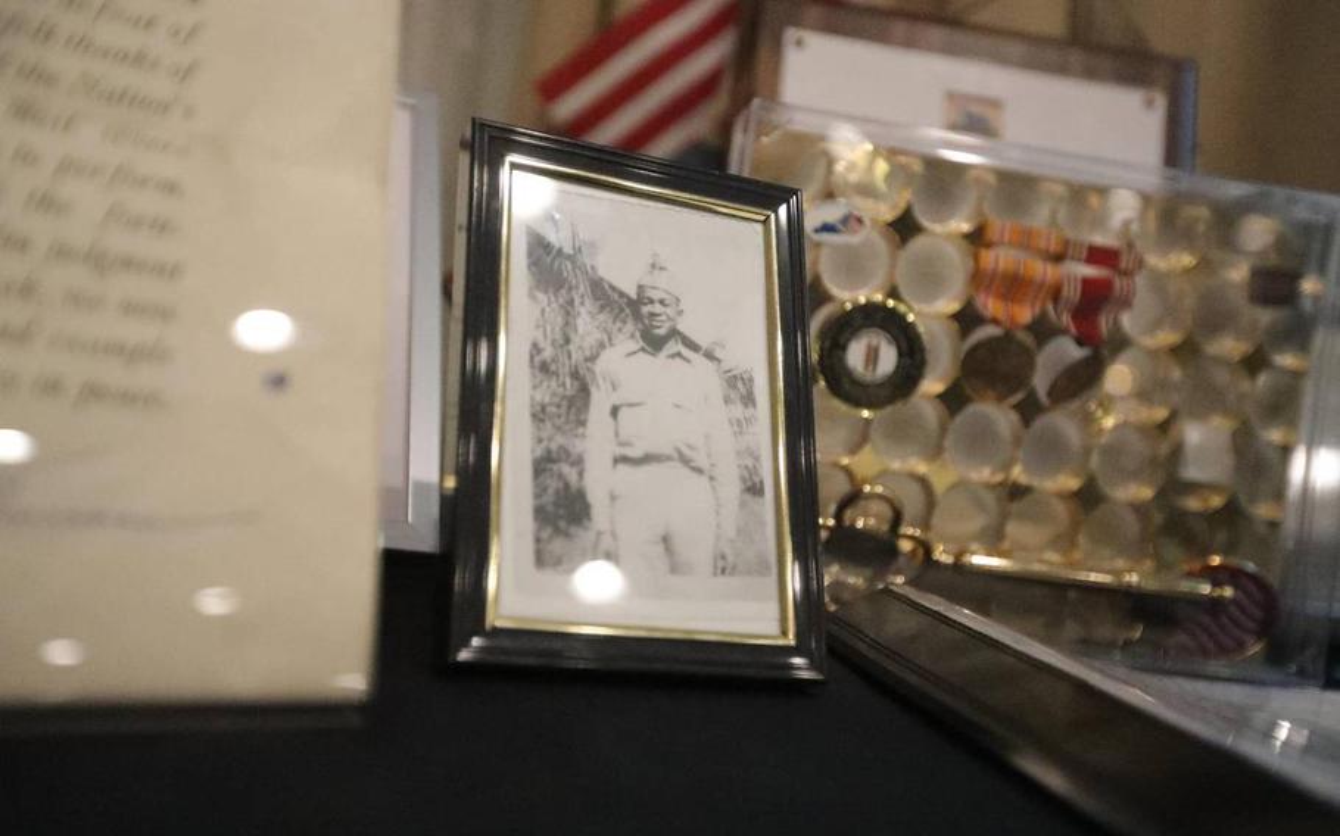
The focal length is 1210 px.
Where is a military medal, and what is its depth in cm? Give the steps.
Pixel: (872, 353)
Edges: (838, 396), (907, 309)
Apparent size = sqrt((907 - 838)^2 + (396 - 309)^2) = 111 px
Actual size ≈ 5.0 cm
Distance from the camera = focal length * actual size / apparent size = 1210 * 5.0 / 111 = 54.5 cm
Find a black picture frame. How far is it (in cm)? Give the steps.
Pixel: (486, 433)
Edges: (597, 146), (645, 667)
Apparent size = sqrt((645 - 597)^2 + (667 - 146)^2) = 523 px
Actual size ≈ 17.4 cm
Distance from the camera = focal length * actual size / apparent size = 1210 * 17.4 / 523 = 40.3 cm
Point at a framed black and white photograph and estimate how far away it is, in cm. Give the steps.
Pixel: (632, 418)
Edges: (605, 149), (658, 666)
Apparent size = sqrt((658 - 605)^2 + (666 - 149)^2) = 520 px
Actual size ≈ 17.6 cm
Distance from the camera = focal length * actual size / apparent size = 1210 * 17.6 / 520 = 41.0 cm
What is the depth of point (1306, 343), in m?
0.587
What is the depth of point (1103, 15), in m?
0.710
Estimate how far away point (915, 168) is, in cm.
56.4
